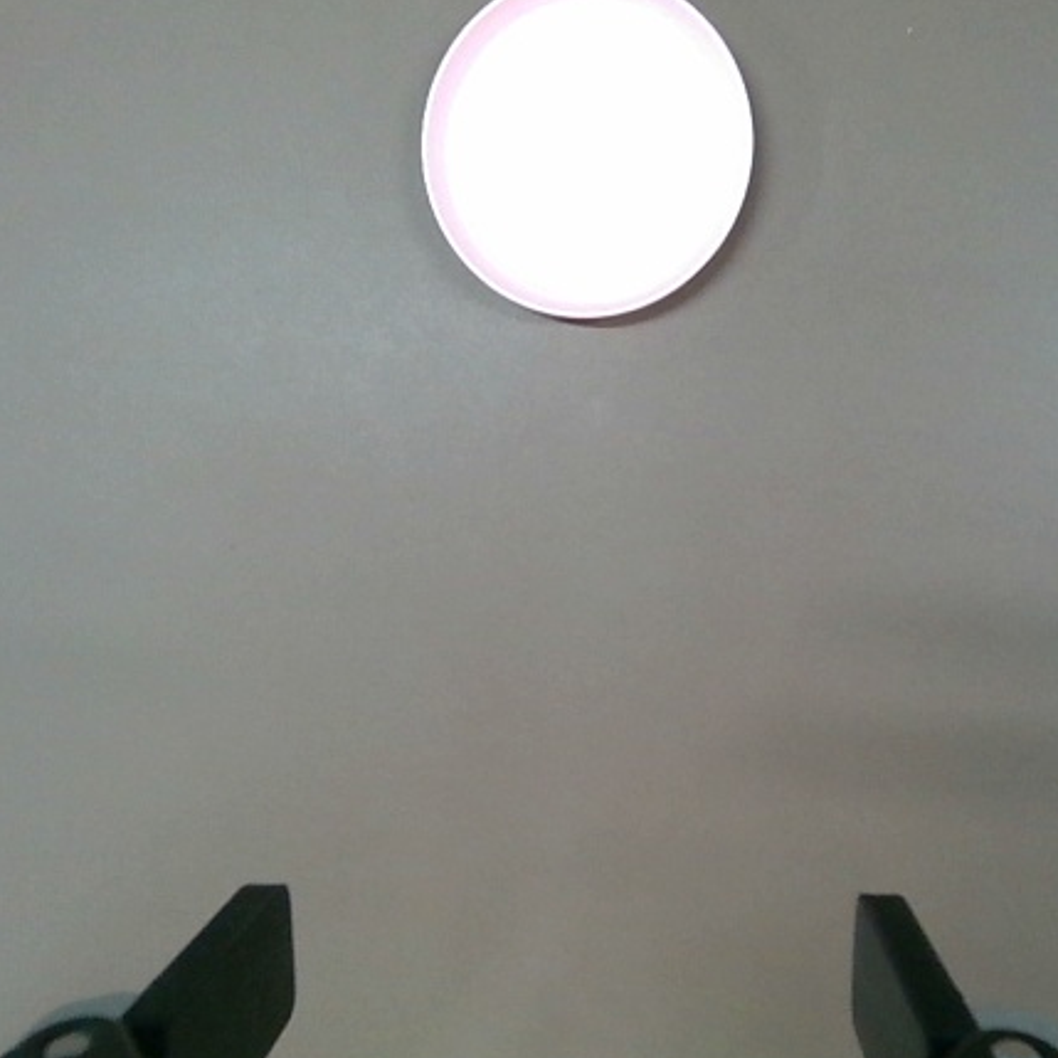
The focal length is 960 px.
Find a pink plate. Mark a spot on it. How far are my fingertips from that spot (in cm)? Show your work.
Where the fingertips would meet: at (574, 948), depth ≈ 16.4 cm
Pink plate: at (590, 151), depth ≈ 58.3 cm
Ahead = object depth − fingertip depth = 58.3 − 16.4 = 41.9 cm
Right of the fingertips ≈ -1.6 cm
Down from the fingertips ≈ -32.9 cm
Total distance = √(ahead² + right² + down²) = √(41.9² + (-1.6)² + (-32.9)²) = 53.3 cm
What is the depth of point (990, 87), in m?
0.568
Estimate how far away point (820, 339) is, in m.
0.597
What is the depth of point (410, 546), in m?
0.635
